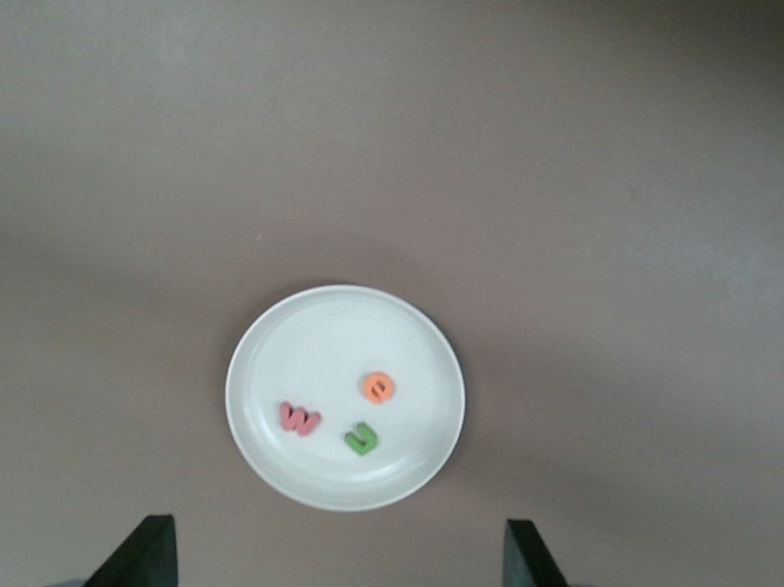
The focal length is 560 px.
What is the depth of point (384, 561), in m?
0.528
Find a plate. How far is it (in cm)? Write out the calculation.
Position in the image: (309, 354)
Edge pixels: (225, 398), (464, 398)
Size in the image = 464 - 225 = 239 px
Physical size ≈ 19.9 cm
Distance = focal length · physical size / size in the image = 560 · 19.9 / 239 = 46.6 cm
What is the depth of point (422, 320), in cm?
45.0
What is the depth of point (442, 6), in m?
0.415
